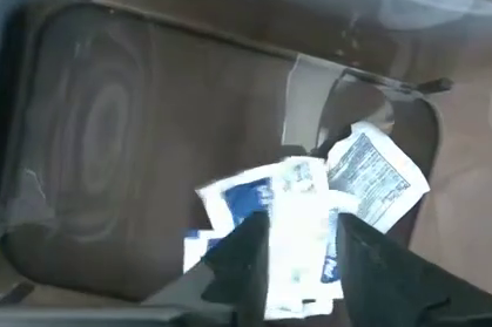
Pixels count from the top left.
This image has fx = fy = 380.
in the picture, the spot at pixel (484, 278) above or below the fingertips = below
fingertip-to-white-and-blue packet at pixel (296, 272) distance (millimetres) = 49
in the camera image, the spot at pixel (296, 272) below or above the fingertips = below
